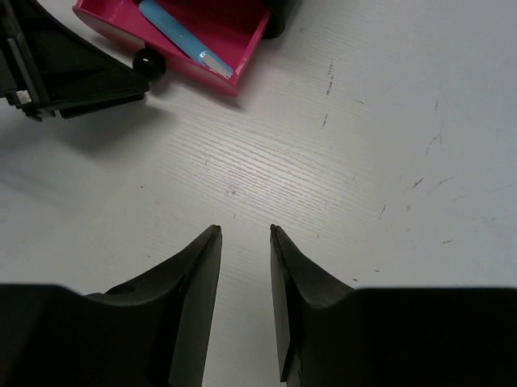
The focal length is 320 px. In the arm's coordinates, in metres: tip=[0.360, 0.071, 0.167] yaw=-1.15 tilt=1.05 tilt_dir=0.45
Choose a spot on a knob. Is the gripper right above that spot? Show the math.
Knob: at (146, 62)
Going straight down, the gripper lands at: (260, 241)
Gap right in the picture ≈ -0.104 m
Gap up in the picture ≈ 0.160 m
Picture right, in the arm's axes = (cos(yaw), sin(yaw)) = (cos(-1.15), sin(-1.15)) = (0.408, -0.913)
Picture up, in the arm's axes = (-sin(yaw), cos(yaw)) = (0.913, 0.408)
Move = gap right · picture right + gap up · picture up = -0.104 · (0.408, -0.913) + 0.160 · (0.913, 0.408) = (0.104, 0.160) m
Goal = tip + move = (0.360, 0.071) + (0.104, 0.160) = (0.464, 0.231) m
Length of the move = √(0.104² + 0.160²) = 0.191 m
Lined up (within 0.02 m)? 0.191 ≥ 0.02, so no
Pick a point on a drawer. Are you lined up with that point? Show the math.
Drawer: at (187, 69)
Going straight down, the gripper lands at: (260, 241)
Gap right in the picture ≈ -0.069 m
Gap up in the picture ≈ 0.159 m
Picture right, in the arm's axes = (cos(yaw), sin(yaw)) = (cos(-1.15), sin(-1.15)) = (0.408, -0.913)
Picture up, in the arm's axes = (-sin(yaw), cos(yaw)) = (0.913, 0.408)
Move = gap right · picture right + gap up · picture up = -0.069 · (0.408, -0.913) + 0.159 · (0.913, 0.408) = (0.117, 0.128) m
Goal = tip + move = (0.360, 0.071) + (0.117, 0.128) = (0.477, 0.199) m
Length of the move = √(0.117² + 0.128²) = 0.173 m
Lined up (within 0.02 m)? 0.173 ≥ 0.02, so no
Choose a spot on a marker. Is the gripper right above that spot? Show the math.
Marker: at (182, 36)
Going straight down, the gripper lands at: (260, 241)
Gap right in the picture ≈ -0.077 m
Gap up in the picture ≈ 0.197 m
Picture right, in the arm's axes = (cos(yaw), sin(yaw)) = (cos(-1.15), sin(-1.15)) = (0.408, -0.913)
Picture up, in the arm's axes = (-sin(yaw), cos(yaw)) = (0.913, 0.408)
Move = gap right · picture right + gap up · picture up = -0.077 · (0.408, -0.913) + 0.197 · (0.913, 0.408) = (0.148, 0.151) m
Goal = tip + move = (0.360, 0.071) + (0.148, 0.151) = (0.508, 0.222) m
Length of the move = √(0.148² + 0.151²) = 0.211 m
Lined up (within 0.02 m)? 0.211 ≥ 0.02, so no
